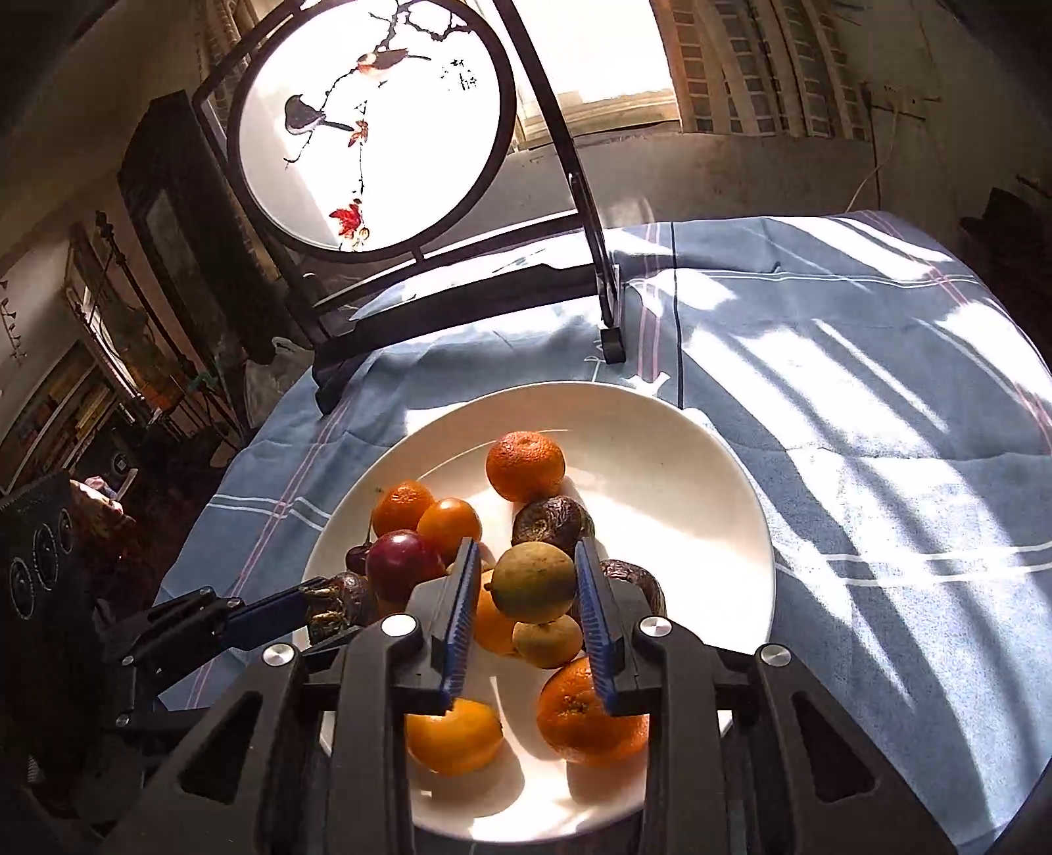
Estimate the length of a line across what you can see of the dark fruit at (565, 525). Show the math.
True span ≈ 4.2 cm
Endpoints: (515, 515), (594, 532)
Span in pixels = √((594 - 515)² + (532 - 515)²) = 81 px
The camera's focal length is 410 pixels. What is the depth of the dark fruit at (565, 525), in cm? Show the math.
Depth = focal length × true span / span in pixels = 410 × 4.2 / 81 = 21.3 cm
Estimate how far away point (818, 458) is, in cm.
19.4
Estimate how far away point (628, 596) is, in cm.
9.3
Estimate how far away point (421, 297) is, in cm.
40.5
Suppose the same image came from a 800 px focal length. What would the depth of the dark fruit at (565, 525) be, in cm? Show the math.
Depth = focal length × true span / span in pixels = 800 × 4.2 / 81 = 41.5 cm
